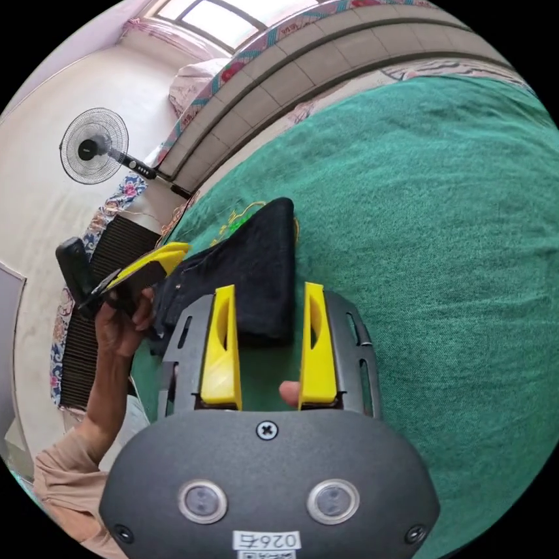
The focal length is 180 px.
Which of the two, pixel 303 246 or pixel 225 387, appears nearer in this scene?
pixel 225 387

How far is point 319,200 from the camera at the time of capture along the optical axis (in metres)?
0.197

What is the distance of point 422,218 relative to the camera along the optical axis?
11.4 cm

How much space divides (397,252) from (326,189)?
0.387 feet

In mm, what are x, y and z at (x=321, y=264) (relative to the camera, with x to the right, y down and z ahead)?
(38, -14, 165)

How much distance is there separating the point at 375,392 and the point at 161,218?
1.454 meters

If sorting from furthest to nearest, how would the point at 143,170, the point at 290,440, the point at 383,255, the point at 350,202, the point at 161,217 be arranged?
1. the point at 161,217
2. the point at 143,170
3. the point at 350,202
4. the point at 383,255
5. the point at 290,440

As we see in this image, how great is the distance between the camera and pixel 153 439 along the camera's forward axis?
0.109ft

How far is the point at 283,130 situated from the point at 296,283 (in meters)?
0.451

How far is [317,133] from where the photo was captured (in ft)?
0.825

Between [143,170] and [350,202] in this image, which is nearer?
[350,202]

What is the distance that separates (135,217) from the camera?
0.970 metres

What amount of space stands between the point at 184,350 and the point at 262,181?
32.4 centimetres

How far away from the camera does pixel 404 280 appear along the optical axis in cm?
11.1

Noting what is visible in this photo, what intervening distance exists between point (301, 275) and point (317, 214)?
0.229ft

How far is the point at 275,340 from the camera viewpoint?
0.556 feet

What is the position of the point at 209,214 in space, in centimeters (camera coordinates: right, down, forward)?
(-18.2, -17.2, 44.9)

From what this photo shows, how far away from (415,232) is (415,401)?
115 millimetres

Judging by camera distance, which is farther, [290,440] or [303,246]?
[303,246]

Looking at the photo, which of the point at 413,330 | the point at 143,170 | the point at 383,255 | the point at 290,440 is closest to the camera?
the point at 290,440

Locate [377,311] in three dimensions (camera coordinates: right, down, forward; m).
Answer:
(0.068, 0.021, 0.118)

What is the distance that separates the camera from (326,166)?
0.220 m

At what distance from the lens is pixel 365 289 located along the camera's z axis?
0.423 ft
